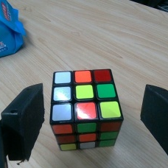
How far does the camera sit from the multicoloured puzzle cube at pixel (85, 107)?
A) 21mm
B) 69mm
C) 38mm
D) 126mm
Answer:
D
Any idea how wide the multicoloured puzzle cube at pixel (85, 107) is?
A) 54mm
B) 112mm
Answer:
A
